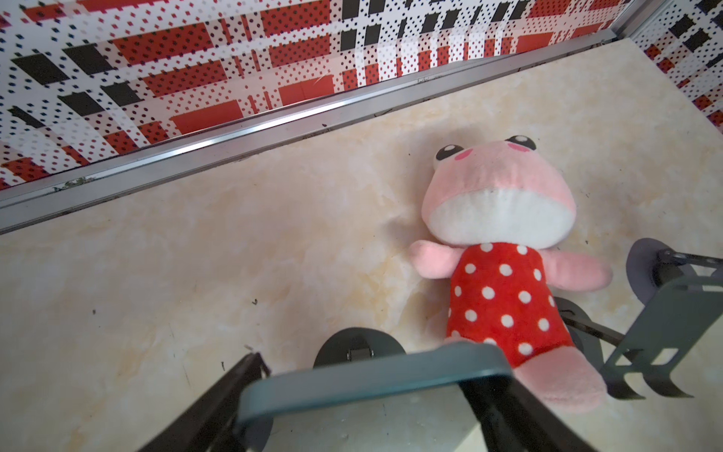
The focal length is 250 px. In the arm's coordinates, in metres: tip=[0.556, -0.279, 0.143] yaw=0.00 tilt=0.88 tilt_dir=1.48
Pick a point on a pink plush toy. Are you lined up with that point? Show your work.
Pink plush toy: pixel (498, 206)
Going straight down, the gripper lands at: (365, 370)
Error right in the image: about 0.102 m
Error up in the image: about 0.093 m
Image right, in the arm's axes = (cos(yaw), sin(yaw)) = (cos(0.00), sin(0.00)) = (1.000, 0.000)
Image up, in the arm's axes = (-sin(yaw), cos(yaw)) = (0.000, 1.000)
Move = error right * image right + error up * image up = 0.102 * (1.000, 0.000) + 0.093 * (0.000, 1.000) = (0.102, 0.093) m
New position = tip + move = (0.556, -0.279) + (0.102, 0.093) = (0.658, -0.186) m
Distance to move = sqrt(0.102^2 + 0.093^2) = 0.138 m
Lined up (within 0.02 m)? 0.138 >= 0.02, so no
